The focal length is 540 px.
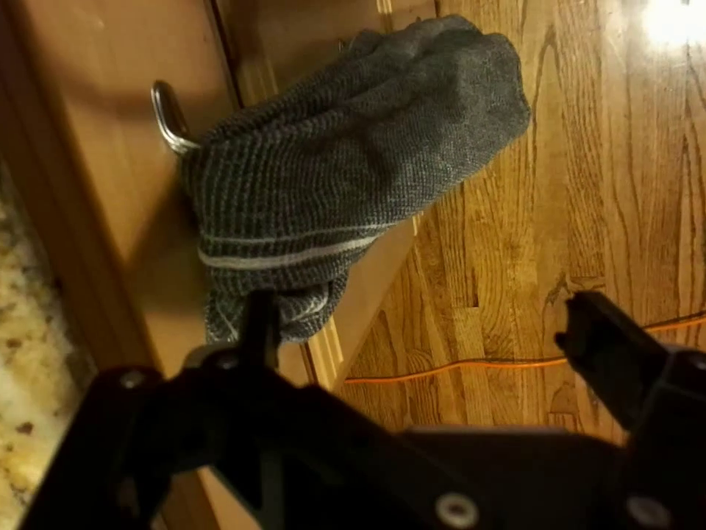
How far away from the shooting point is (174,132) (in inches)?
8.95

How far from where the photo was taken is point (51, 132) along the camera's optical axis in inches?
6.84

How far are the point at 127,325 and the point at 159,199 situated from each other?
53mm

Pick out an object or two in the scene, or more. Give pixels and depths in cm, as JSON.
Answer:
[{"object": "grey towel", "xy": [357, 140], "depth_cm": 27.8}]

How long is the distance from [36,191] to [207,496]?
15.3 cm

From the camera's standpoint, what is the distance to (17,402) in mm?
134

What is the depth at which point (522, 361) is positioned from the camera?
1.18 m

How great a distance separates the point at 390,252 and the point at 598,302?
1.255 feet

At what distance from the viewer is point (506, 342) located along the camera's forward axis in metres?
1.18

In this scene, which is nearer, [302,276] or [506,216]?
[302,276]

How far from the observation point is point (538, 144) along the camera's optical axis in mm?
993

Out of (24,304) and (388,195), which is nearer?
(24,304)

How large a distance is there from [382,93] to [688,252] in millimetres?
903

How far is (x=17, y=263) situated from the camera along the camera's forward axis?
13.0 centimetres

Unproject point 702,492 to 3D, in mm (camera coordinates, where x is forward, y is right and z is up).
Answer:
(75, 47, -30)

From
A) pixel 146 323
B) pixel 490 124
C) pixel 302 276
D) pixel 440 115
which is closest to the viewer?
pixel 146 323

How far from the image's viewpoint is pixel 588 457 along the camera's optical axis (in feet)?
0.30

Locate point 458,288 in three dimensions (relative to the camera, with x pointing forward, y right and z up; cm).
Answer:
(116.2, 22.3, -5.1)
